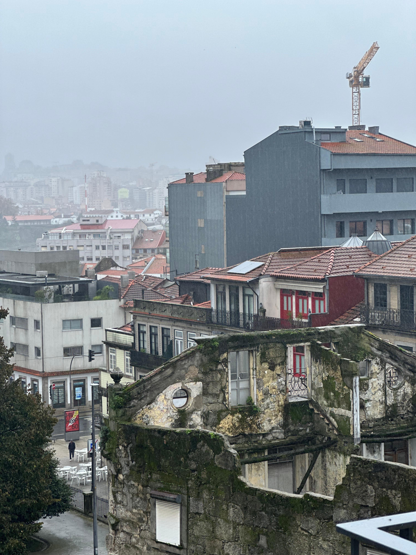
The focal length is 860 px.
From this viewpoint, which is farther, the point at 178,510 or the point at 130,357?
the point at 130,357

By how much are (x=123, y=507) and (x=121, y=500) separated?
0.57 feet

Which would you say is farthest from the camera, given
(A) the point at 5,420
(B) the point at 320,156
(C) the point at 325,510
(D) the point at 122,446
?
(B) the point at 320,156

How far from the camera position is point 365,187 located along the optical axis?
7662 centimetres

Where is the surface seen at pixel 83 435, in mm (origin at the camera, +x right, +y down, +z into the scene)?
(-10496, 13307, 72062)

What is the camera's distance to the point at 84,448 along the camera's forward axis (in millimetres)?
67562

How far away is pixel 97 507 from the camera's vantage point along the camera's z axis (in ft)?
160

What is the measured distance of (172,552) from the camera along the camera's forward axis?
20625 mm

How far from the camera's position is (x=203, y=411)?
2298 cm

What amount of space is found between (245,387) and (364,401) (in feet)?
11.7

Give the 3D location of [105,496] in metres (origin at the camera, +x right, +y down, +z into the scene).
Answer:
(-6.35, 13.55, 53.06)

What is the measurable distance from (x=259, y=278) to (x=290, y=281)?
215cm

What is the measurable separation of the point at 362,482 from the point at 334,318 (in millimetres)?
31380

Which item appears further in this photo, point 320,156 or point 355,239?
point 320,156

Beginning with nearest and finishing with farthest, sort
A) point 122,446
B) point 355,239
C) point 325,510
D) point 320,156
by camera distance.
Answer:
point 325,510
point 122,446
point 355,239
point 320,156

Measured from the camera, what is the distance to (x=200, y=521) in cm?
1992

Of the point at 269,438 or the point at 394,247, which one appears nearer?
the point at 269,438

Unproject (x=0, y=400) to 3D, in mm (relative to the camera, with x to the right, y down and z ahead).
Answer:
(-9600, 5664, 39625)

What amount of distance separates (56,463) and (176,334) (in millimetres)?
18051

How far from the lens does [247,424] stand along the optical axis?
23531mm

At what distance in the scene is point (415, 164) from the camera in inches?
3113

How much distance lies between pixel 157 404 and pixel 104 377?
49.7 m

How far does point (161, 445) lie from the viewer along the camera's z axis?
2053 centimetres
